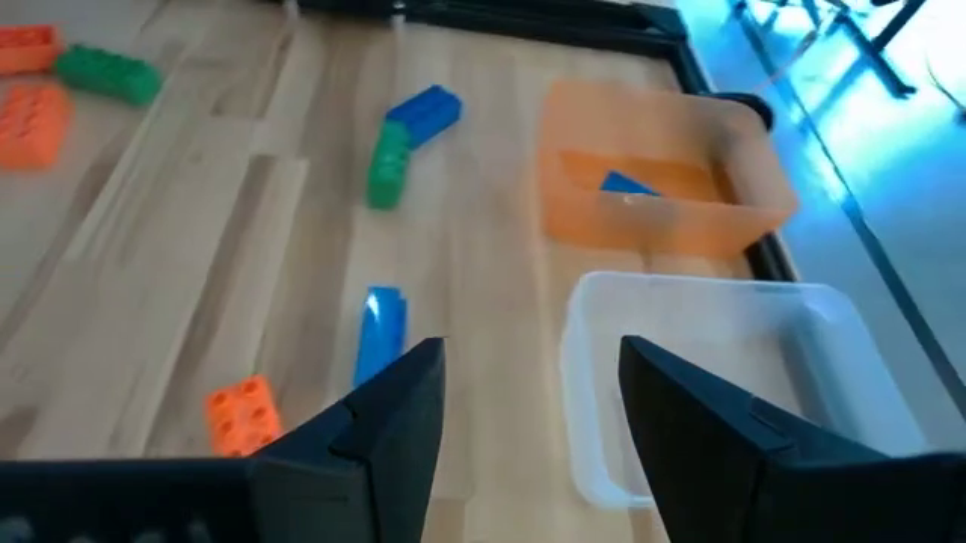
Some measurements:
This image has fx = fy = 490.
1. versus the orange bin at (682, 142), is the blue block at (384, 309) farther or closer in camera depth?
closer
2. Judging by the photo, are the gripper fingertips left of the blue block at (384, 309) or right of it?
right
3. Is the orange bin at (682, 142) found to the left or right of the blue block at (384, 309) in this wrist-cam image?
right
